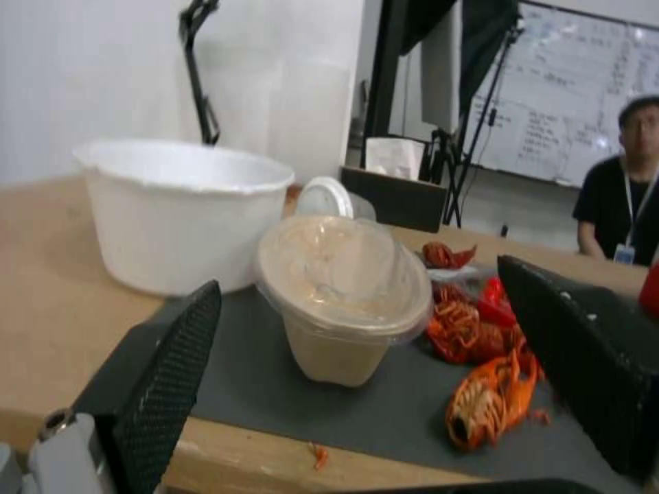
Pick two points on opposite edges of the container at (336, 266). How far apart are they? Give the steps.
True size ~ 15.3 cm
Opposite edges: (311, 216), (382, 358)
Apparent size = sqrt((382 - 311)**2 + (358 - 216)**2) = 159 px
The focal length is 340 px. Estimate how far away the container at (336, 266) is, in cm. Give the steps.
Distance from the camera = focal length * true size / apparent size = 340 * 15.3 / 159 = 32.7 cm
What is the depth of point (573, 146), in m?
2.44
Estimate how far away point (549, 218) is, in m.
2.79
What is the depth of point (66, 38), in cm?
78.2
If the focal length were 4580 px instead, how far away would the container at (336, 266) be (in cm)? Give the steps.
Distance from the camera = focal length * true size / apparent size = 4580 * 15.3 / 159 = 440.7 cm
